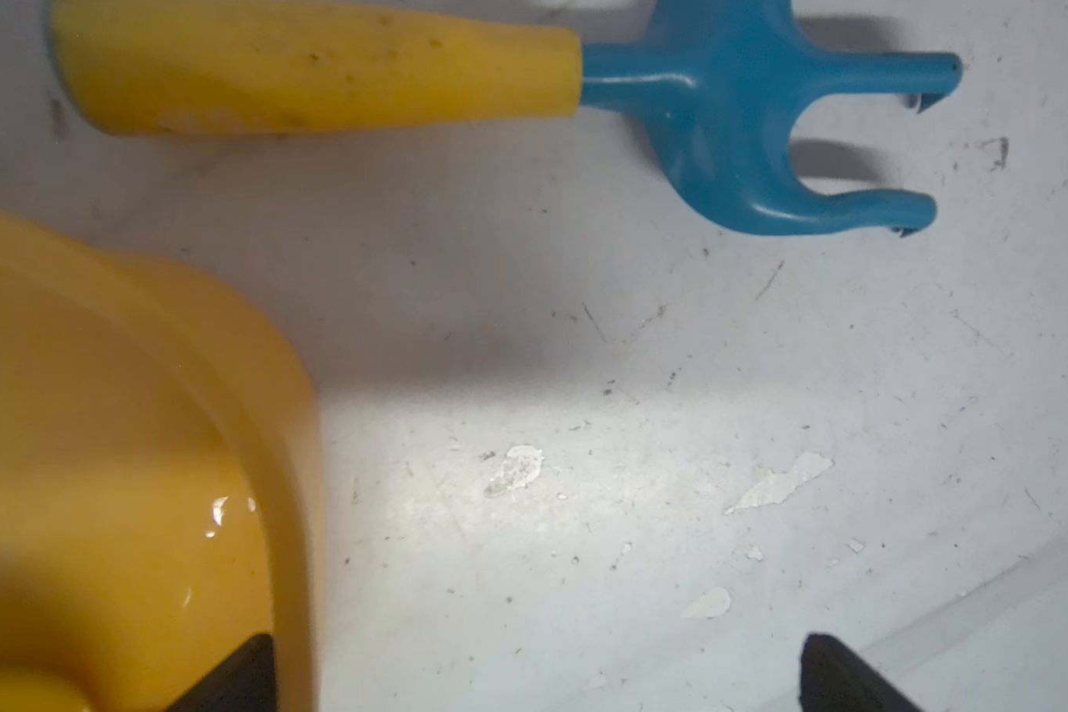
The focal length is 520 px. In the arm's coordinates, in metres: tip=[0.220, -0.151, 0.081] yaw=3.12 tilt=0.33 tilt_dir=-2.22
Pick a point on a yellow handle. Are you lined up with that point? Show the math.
Yellow handle: pixel (330, 61)
Going straight down, the gripper lands at: (511, 502)
Gap right in the picture ≈ -0.037 m
Gap up in the picture ≈ 0.103 m
Picture right, in the arm's axes = (cos(yaw), sin(yaw)) = (cos(3.12), sin(3.12)) = (-1.000, 0.022)
Picture up, in the arm's axes = (-sin(yaw), cos(yaw)) = (-0.022, -1.000)
Move = gap right * picture right + gap up * picture up = -0.037 * (-1.000, 0.022) + 0.103 * (-0.022, -1.000) = (0.035, -0.104) m
Goal = tip + move = (0.220, -0.151) + (0.035, -0.104) = (0.255, -0.255) m
Distance to move = sqrt(0.035^2 + (-0.104)^2) = 0.110 m
Lined up (within 0.02 m)? 0.110 >= 0.02, so no
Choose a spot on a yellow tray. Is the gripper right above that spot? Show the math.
Yellow tray: pixel (57, 391)
Going straight down, the gripper lands at: (511, 502)
Gap right in the picture ≈ -0.108 m
Gap up in the picture ≈ 0.039 m
Picture right, in the arm's axes = (cos(yaw), sin(yaw)) = (cos(3.12), sin(3.12)) = (-1.000, 0.022)
Picture up, in the arm's axes = (-sin(yaw), cos(yaw)) = (-0.022, -1.000)
Move = gap right * picture right + gap up * picture up = -0.108 * (-1.000, 0.022) + 0.039 * (-0.022, -1.000) = (0.107, -0.041) m
Goal = tip + move = (0.220, -0.151) + (0.107, -0.041) = (0.327, -0.192) m
Distance to move = sqrt(0.107^2 + (-0.041)^2) = 0.115 m
Lined up (within 0.02 m)? 0.115 >= 0.02, so no
